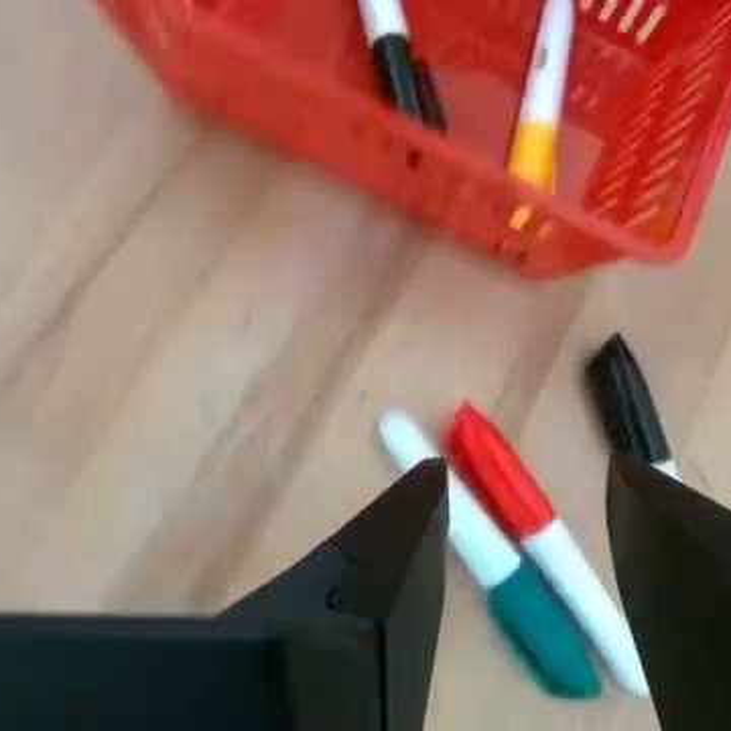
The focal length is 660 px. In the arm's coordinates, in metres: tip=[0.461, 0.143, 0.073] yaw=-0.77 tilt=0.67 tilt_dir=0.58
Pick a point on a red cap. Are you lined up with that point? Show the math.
Red cap: pixel (502, 472)
Going straight down, the gripper lands at: (455, 509)
Error right in the image: about 0.011 m
Error up in the image: about 0.010 m
Image right, in the arm's axes = (cos(yaw), sin(yaw)) = (cos(-0.77), sin(-0.77)) = (0.718, -0.696)
Image up, in the arm's axes = (-sin(yaw), cos(yaw)) = (0.696, 0.718)
Move = error right * image right + error up * image up = 0.011 * (0.718, -0.696) + 0.010 * (0.696, 0.718) = (0.015, 0.000) m
Target = tip + move = (0.461, 0.143) + (0.015, 0.000) = (0.476, 0.143) m
Length of the move = sqrt(0.015^2 + 0.000^2) = 0.015 m
Lined up (within 0.02 m)? 0.015 < 0.02, so yes
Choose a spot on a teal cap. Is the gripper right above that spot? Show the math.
Teal cap: pixel (498, 595)
Going straight down, the gripper lands at: (455, 509)
Error right in the image: about 0.011 m
Error up in the image: about -0.021 m
Image right, in the arm's axes = (cos(yaw), sin(yaw)) = (cos(-0.77), sin(-0.77)) = (0.718, -0.696)
Image up, in the arm's axes = (-sin(yaw), cos(yaw)) = (0.696, 0.718)
Move = error right * image right + error up * image up = 0.011 * (0.718, -0.696) + (-0.021) * (0.696, 0.718) = (-0.007, -0.023) m
Target = tip + move = (0.461, 0.143) + (-0.007, -0.023) = (0.454, 0.120) m
Length of the move = sqrt((-0.007)^2 + (-0.023)^2) = 0.024 m
Lined up (within 0.02 m)? 0.024 >= 0.02, so no
